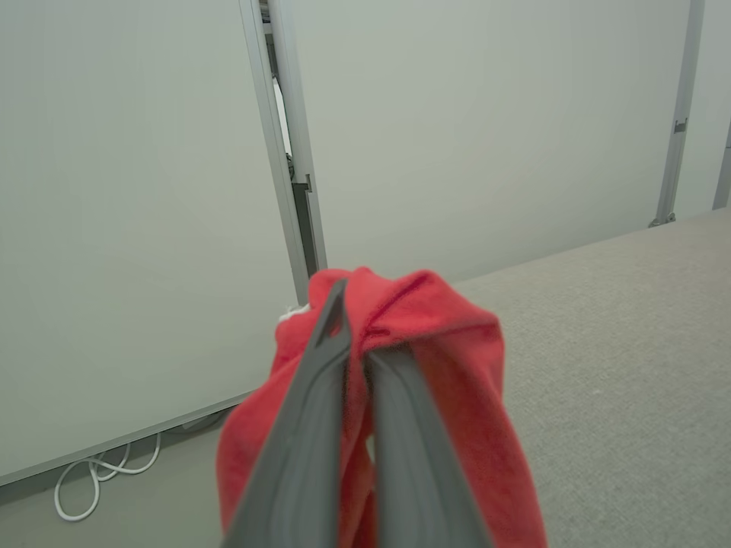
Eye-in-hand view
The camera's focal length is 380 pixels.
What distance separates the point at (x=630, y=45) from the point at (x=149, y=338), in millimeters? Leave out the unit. 1277
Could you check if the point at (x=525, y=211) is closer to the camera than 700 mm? nope
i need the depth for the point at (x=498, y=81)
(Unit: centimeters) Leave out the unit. 78.2
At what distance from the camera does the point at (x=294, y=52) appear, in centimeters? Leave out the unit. 61.1
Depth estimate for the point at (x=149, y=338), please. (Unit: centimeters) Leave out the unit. 67.2
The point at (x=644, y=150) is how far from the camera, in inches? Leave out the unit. 41.2
